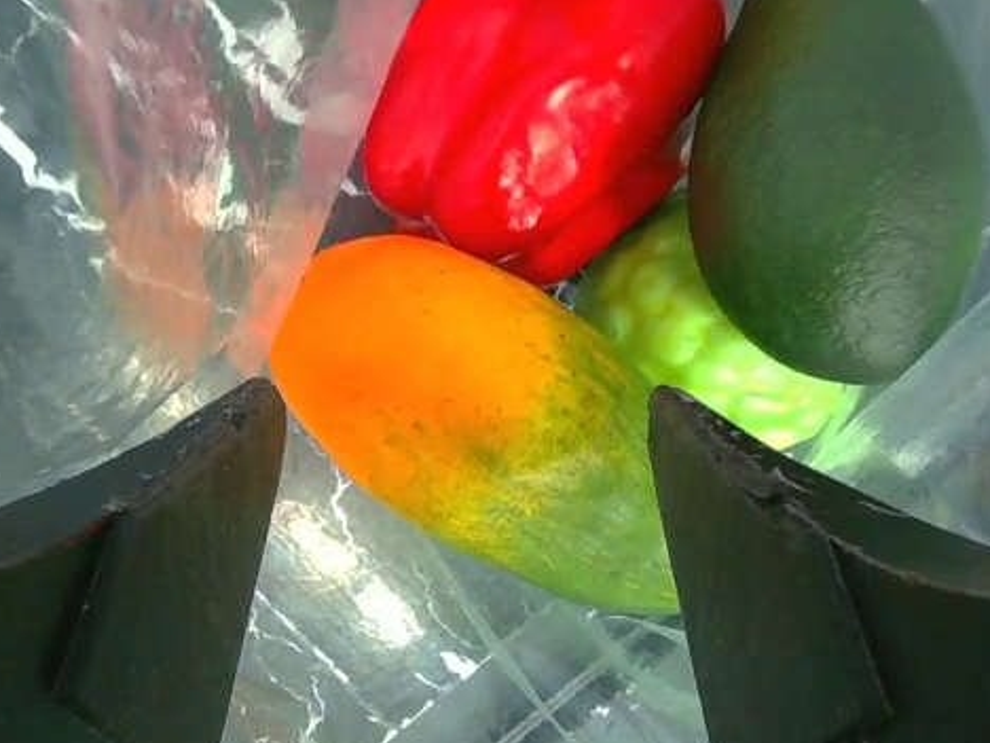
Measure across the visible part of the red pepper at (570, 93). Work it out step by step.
Actual size ≈ 6.8 cm
Edge pixels: (408, 29), (673, 135)
Apparent size = √((673 − 408)² + (135 − 29)²) = 285 px
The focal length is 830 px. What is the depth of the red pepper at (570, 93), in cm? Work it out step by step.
Distance = focal length × actual size / apparent size = 830 × 6.8 / 285 = 19.8 cm
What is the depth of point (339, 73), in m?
0.245
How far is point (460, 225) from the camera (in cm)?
19.5
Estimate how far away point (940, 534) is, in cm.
8.4
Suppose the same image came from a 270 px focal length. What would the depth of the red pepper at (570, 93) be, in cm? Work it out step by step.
Distance = focal length × actual size / apparent size = 270 × 6.8 / 285 = 6.4 cm
